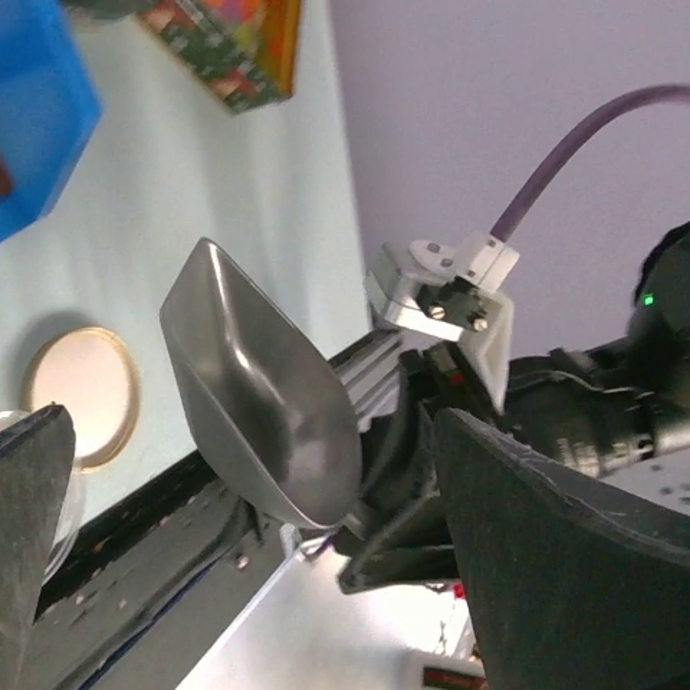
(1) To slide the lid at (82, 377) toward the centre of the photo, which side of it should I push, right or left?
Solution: left
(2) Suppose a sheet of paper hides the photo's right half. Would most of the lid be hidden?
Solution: no
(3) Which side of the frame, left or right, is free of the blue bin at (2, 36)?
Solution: right
